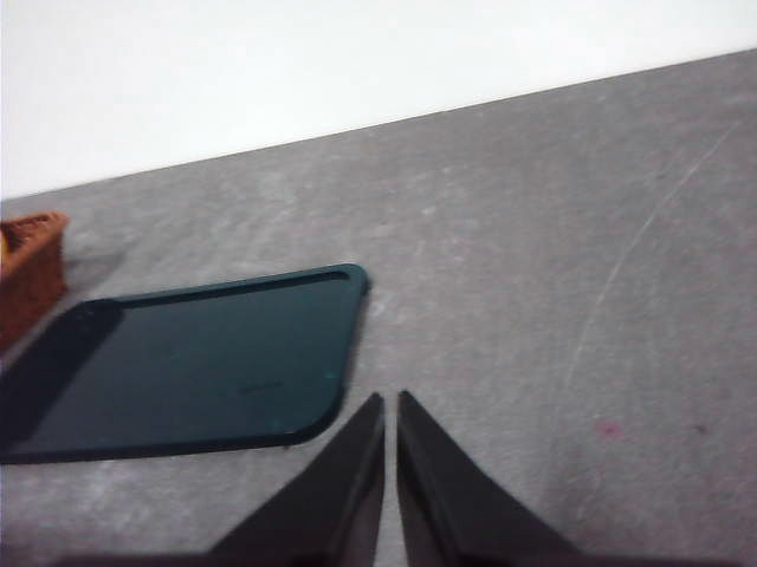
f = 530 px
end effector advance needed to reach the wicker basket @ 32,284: 31.5 centimetres
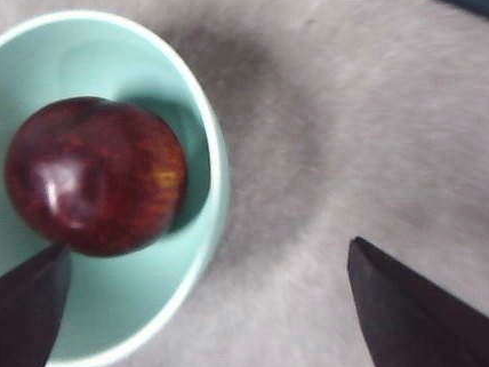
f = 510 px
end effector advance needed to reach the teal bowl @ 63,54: 9.9 centimetres
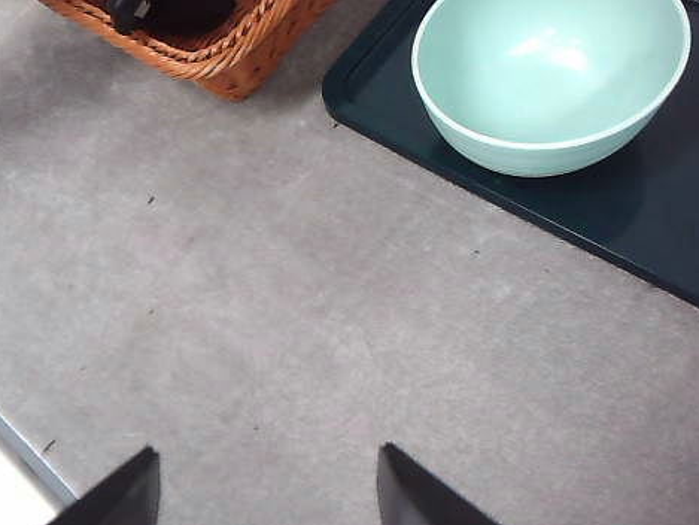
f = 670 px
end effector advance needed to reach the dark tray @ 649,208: 21.6 centimetres
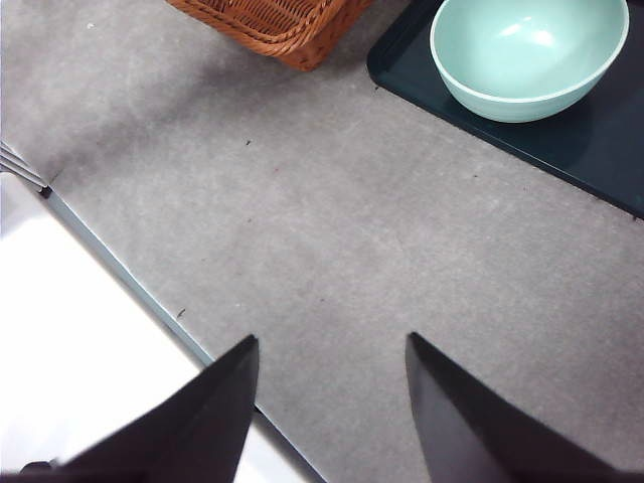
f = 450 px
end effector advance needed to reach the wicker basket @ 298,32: 27.9 centimetres
